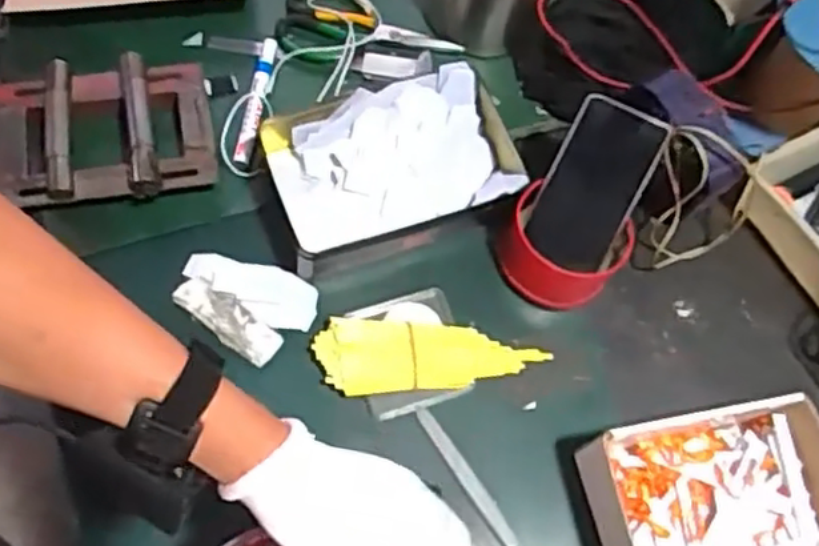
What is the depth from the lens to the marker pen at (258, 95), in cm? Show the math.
Opposite edges: (272, 37), (240, 167)
Physical size across the view ≈ 13.0 cm
Size in pixels = √((272 - 240)² + (167 - 37)²) = 134 px
Focal length ≈ 820 px
Distance from the camera = focal length · physical size / size in pixels = 820 · 13.0 / 134 = 79.6 cm
